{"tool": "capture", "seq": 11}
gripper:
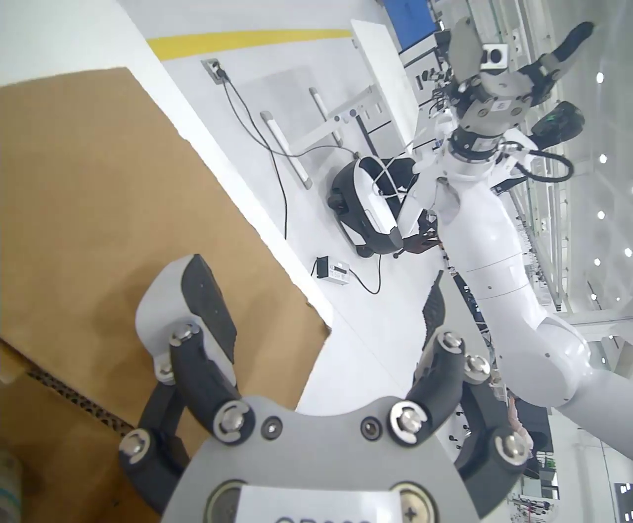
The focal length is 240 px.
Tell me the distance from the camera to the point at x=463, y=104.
about 0.257 m
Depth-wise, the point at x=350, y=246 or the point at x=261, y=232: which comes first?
the point at x=261, y=232
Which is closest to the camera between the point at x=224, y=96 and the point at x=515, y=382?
the point at x=515, y=382
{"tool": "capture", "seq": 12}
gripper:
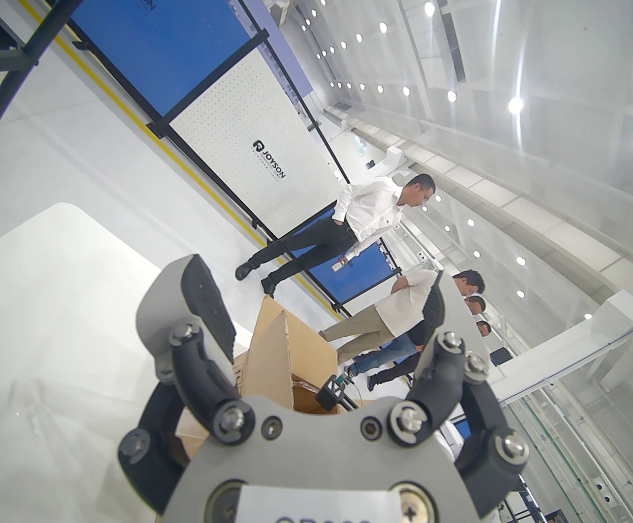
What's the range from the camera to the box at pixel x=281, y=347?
about 0.326 m
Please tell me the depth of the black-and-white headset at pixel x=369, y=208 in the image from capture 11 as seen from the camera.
about 1.590 m
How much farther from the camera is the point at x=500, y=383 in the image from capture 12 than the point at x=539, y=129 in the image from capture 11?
3.425 m
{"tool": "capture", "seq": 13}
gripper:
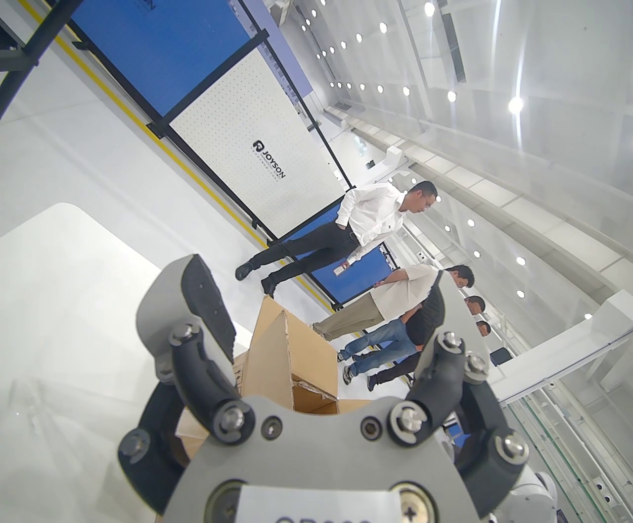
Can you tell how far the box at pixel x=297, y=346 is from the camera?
about 0.515 m
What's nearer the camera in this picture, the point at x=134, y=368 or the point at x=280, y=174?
the point at x=134, y=368
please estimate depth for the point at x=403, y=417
about 0.058 m
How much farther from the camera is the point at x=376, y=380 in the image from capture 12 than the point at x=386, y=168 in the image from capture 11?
1.151 m
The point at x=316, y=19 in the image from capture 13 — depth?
about 5.334 m
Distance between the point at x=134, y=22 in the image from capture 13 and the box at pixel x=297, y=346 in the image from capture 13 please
about 2.675 m
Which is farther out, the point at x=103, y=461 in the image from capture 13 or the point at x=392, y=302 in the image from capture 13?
the point at x=392, y=302 in the image from capture 13
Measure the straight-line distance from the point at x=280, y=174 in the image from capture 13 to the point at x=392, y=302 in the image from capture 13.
about 1.679 m
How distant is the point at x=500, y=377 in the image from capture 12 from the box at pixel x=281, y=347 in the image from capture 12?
about 6.116 m
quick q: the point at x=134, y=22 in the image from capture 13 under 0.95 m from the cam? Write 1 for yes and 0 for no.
0
